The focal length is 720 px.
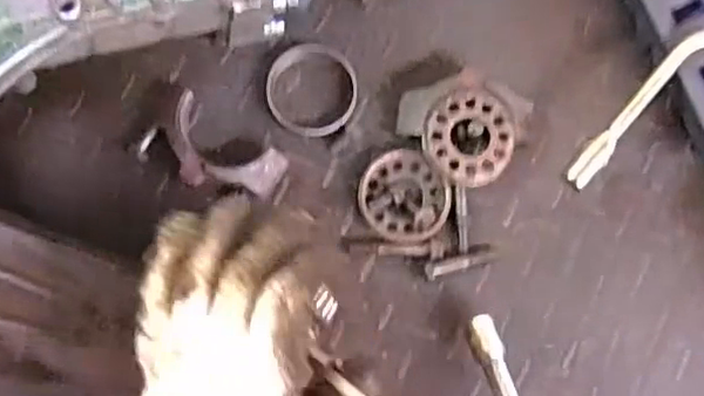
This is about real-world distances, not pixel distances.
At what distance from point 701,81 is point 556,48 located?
109 millimetres

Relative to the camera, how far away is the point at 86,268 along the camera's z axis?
43.2 centimetres

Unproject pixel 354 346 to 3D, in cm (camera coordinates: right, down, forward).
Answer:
(0.2, 11.0, 52.9)

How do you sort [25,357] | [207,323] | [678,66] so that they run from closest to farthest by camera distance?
[207,323] < [25,357] < [678,66]

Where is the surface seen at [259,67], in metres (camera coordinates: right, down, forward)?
(-0.071, -0.100, 0.553)

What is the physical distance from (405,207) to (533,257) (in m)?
0.11

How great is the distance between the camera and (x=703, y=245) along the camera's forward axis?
1.862 ft

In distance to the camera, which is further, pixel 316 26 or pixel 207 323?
pixel 316 26

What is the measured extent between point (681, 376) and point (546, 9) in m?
0.30

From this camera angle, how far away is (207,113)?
0.55 metres

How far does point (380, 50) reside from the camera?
56.1cm

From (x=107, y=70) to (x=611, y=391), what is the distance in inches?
17.67

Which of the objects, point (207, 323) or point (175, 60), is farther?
point (175, 60)

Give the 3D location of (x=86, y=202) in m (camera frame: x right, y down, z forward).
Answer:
(-0.205, 0.003, 0.550)

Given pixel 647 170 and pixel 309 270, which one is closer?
pixel 309 270

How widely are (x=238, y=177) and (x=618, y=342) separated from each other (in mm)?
313

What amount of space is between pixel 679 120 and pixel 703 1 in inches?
3.72

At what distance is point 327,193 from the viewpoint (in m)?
0.54

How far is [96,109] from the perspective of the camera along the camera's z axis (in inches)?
21.30

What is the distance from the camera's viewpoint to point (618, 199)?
56.7cm

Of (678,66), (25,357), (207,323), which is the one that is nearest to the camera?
(207,323)

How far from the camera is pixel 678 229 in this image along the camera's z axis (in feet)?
1.86

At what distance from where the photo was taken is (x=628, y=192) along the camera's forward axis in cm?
56.7
